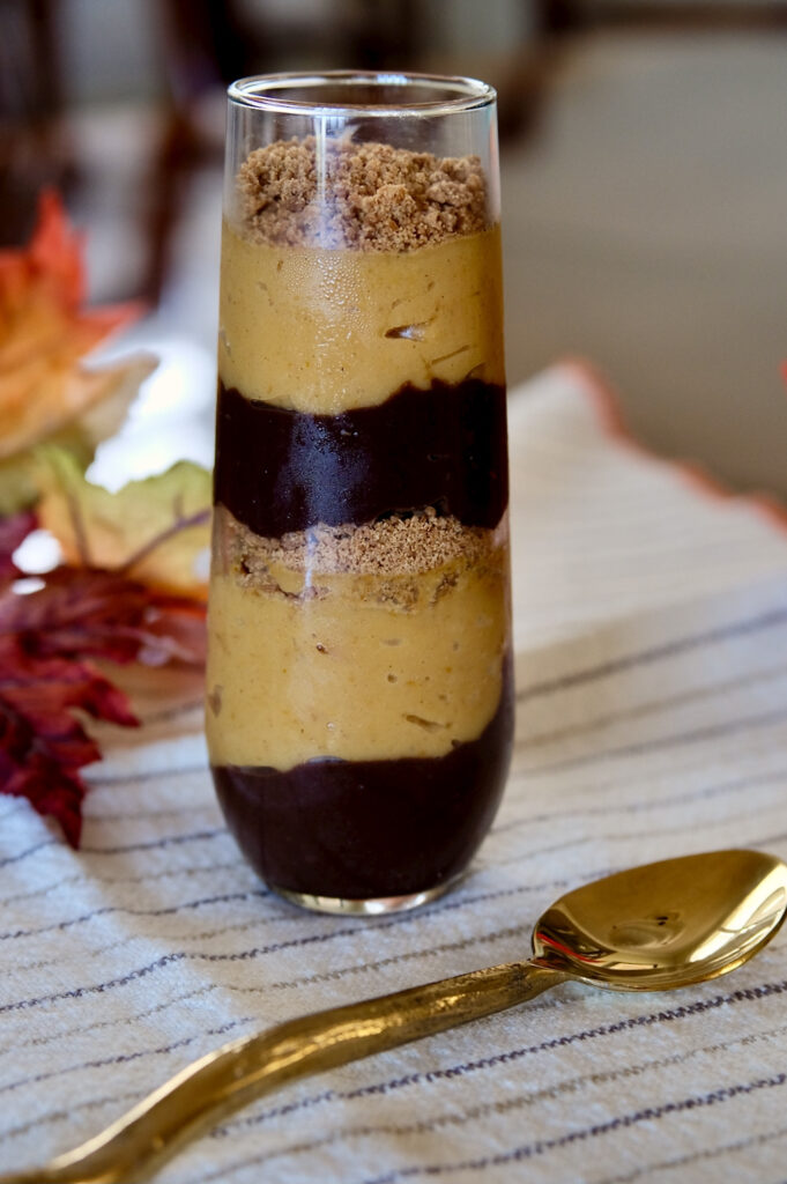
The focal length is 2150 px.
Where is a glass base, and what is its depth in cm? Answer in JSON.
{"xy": [362, 904], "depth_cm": 38.7}
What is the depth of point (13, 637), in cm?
42.0
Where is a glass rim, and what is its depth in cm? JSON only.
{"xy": [381, 80], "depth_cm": 39.2}
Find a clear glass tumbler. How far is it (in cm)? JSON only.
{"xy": [361, 488], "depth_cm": 35.9}
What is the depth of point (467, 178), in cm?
35.9
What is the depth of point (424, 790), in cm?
37.9
